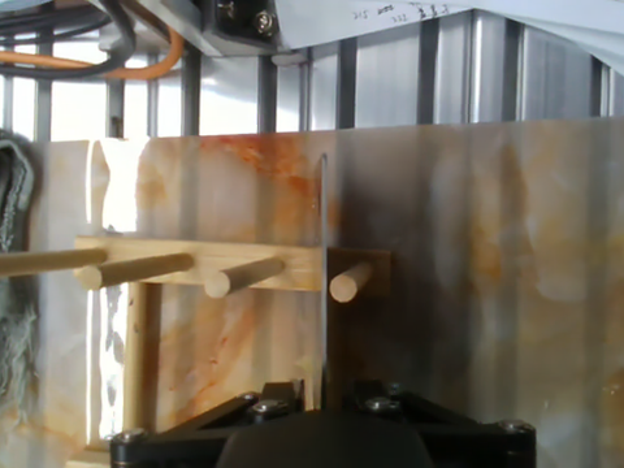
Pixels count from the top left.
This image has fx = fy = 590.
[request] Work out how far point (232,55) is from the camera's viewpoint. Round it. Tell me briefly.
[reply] Close to 29 cm.
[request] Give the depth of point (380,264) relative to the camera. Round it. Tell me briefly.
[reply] Looks like 28 cm.
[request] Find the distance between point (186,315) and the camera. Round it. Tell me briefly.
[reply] It's about 30 cm away.
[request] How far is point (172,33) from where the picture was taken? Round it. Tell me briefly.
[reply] Roughly 26 cm.
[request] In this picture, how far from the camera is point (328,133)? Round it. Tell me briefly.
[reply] Depth: 29 cm.
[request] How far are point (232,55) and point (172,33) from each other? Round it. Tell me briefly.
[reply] About 3 cm, straight-line.
